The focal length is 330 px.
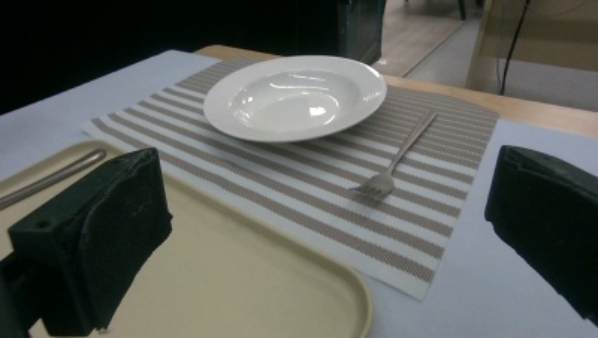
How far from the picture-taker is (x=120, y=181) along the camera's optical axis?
0.228 feet

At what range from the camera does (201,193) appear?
29.1 cm

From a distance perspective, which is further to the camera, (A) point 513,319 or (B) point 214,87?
(B) point 214,87

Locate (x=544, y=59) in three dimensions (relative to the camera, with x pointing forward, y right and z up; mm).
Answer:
(1201, 929, 415)

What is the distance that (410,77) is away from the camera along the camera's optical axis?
6.528 feet

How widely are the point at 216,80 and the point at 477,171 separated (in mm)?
397

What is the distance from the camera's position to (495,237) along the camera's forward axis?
0.792ft

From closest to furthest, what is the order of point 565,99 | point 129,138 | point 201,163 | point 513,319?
point 513,319 → point 201,163 → point 129,138 → point 565,99

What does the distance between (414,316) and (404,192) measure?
11.2cm

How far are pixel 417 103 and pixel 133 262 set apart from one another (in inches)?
15.46

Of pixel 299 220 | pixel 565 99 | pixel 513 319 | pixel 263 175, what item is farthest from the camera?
pixel 565 99

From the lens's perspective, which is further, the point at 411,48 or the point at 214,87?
the point at 411,48

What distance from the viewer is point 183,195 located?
0.995 feet

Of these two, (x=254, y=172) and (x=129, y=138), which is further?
(x=129, y=138)

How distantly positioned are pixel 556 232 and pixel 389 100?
36.5 cm

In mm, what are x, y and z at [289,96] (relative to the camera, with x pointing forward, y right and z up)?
(425, -13, 95)

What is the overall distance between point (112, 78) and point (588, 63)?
150.0cm

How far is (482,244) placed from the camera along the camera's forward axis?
23.8 cm

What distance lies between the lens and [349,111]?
0.360m

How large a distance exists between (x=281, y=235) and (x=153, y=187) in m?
0.172

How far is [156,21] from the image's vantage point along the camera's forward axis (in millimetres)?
824

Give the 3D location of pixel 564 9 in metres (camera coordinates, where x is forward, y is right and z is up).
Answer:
(1.106, 0.924, 0.555)

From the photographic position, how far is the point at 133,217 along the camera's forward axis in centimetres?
7.4
